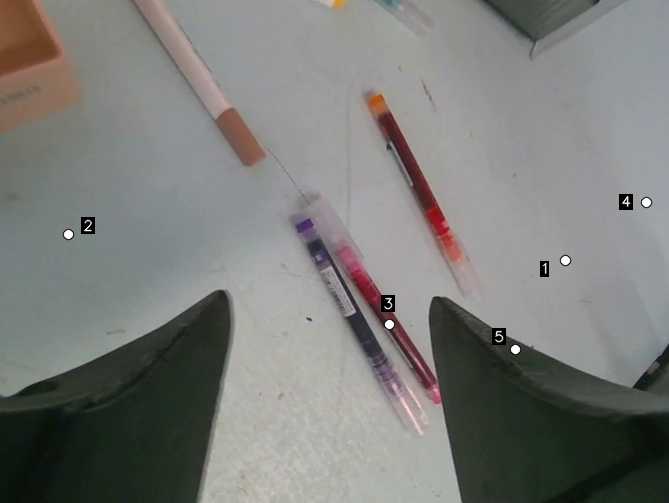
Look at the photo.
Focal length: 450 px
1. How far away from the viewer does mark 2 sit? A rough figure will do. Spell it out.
twenty-one centimetres
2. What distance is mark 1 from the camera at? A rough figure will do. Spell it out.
thirty-three centimetres
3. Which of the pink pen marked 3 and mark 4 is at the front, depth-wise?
the pink pen marked 3
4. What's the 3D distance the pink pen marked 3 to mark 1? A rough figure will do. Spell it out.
sixteen centimetres
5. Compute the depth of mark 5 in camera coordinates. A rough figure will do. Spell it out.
ten centimetres
